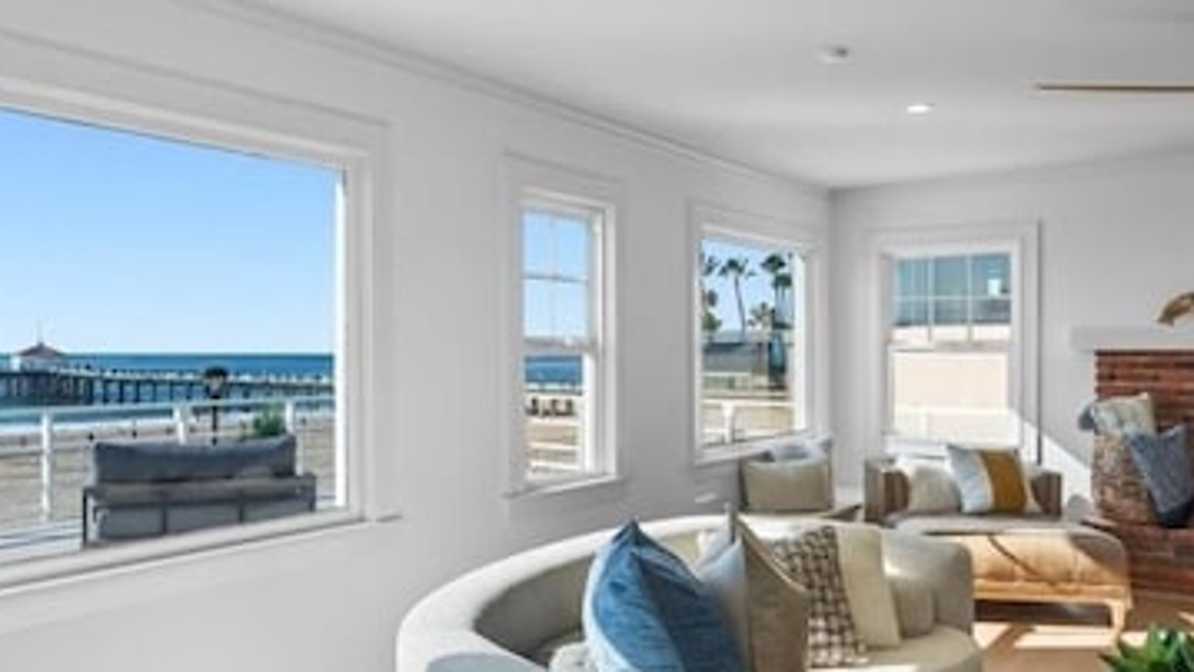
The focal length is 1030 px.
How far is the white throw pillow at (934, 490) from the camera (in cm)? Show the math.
Endpoints: (901, 463), (959, 512)
Real span ≈ 42.1 cm
Apparent span = √((959 − 901)² + (512 − 463)²) = 76 px
Distance = focal length × real span ÷ apparent span = 1030 × 42.1 ÷ 76 = 570.6 cm
